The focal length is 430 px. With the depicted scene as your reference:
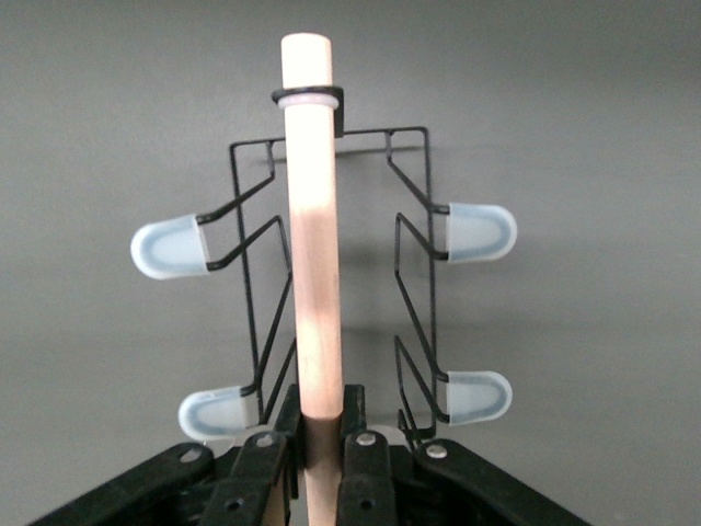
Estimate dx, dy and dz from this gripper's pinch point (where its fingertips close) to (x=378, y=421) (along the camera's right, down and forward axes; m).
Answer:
(0.032, 0.075, 0.215)

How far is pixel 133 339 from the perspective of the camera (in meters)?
0.367

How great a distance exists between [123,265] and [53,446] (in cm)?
18.9

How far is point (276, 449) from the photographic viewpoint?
0.378ft

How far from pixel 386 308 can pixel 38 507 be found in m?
0.381

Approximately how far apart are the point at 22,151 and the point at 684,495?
64.8 cm

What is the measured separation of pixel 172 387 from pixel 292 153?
0.324 metres

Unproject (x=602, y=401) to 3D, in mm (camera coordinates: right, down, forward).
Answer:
(220, 118, 373)

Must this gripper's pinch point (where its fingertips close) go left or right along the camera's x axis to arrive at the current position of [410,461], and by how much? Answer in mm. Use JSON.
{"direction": "right", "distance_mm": 26}

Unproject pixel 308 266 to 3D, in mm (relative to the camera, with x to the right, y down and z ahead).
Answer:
(-13, 0, 126)

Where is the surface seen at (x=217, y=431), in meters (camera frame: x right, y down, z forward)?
(-0.049, 0.059, 0.151)

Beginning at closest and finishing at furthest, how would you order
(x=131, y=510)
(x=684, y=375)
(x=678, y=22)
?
(x=131, y=510)
(x=678, y=22)
(x=684, y=375)

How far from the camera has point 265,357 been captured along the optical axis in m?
0.349

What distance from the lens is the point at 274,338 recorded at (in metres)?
0.365

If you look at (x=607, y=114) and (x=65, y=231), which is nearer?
(x=607, y=114)

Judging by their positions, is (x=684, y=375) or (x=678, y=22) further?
(x=684, y=375)

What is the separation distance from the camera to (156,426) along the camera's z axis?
383 mm

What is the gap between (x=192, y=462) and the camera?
4.23 inches

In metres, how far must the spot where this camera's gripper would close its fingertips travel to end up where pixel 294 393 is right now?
0.024

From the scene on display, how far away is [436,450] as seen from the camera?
111 millimetres

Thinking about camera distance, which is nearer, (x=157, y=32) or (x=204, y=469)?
(x=204, y=469)

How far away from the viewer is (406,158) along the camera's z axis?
336mm

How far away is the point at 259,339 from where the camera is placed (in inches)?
14.40

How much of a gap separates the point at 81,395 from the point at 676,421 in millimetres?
532

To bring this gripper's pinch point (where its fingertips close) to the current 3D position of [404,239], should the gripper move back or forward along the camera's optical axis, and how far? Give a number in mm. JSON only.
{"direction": "forward", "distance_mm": 184}

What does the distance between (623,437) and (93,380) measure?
478mm

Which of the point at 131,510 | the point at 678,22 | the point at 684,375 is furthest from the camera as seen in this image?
the point at 684,375
